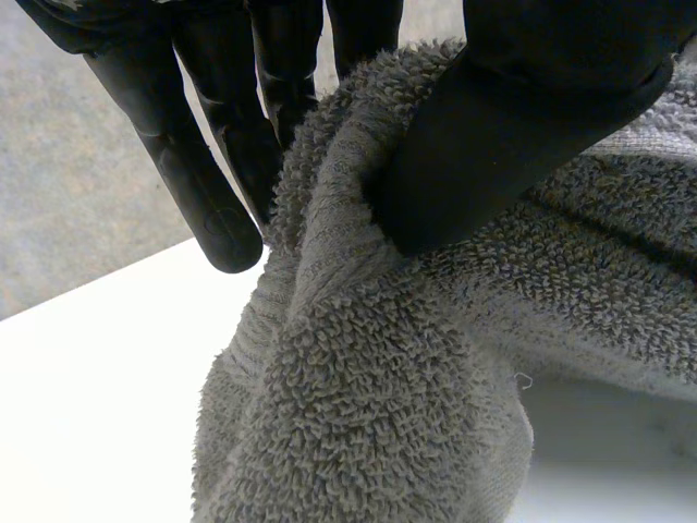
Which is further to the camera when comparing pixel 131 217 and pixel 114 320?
pixel 131 217

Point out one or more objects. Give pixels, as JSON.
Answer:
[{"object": "towel", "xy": [359, 414]}]

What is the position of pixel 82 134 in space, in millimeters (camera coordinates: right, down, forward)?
(-392, -192, 621)

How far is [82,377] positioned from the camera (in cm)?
41.3

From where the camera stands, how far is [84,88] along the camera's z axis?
605mm

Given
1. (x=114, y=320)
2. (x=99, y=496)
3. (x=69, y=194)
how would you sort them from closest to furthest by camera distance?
(x=99, y=496) < (x=114, y=320) < (x=69, y=194)

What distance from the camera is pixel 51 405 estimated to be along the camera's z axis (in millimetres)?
385

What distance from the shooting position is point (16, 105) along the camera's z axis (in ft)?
1.903

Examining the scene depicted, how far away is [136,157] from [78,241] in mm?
159

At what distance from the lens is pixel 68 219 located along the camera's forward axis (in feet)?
2.119

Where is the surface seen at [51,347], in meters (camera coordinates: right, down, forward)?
(-0.353, 0.097, 0.502)

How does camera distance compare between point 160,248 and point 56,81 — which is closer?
point 56,81

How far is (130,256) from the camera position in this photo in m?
0.698

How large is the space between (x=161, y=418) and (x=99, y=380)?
4.79 inches

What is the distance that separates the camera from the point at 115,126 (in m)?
0.635

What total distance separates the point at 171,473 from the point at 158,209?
519 millimetres

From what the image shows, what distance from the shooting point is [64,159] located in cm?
62.1

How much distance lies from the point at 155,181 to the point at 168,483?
53.4cm
